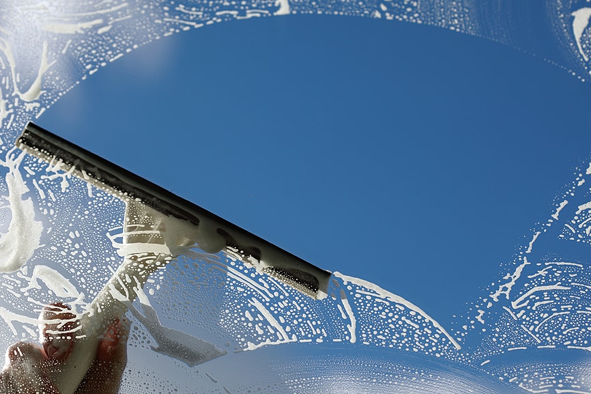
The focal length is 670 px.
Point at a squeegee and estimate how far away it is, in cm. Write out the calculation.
Location: (177, 207)
Endpoints: (21, 134), (327, 287)
Size in the image = √((327 − 21)² + (287 − 134)²) = 342 px
Real size ≈ 34.0 cm
Depth = focal length × real size ÷ size in the image = 670 × 34.0 ÷ 342 = 66.6 cm
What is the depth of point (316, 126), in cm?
63.2
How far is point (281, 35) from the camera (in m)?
0.615
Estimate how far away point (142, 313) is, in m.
0.734
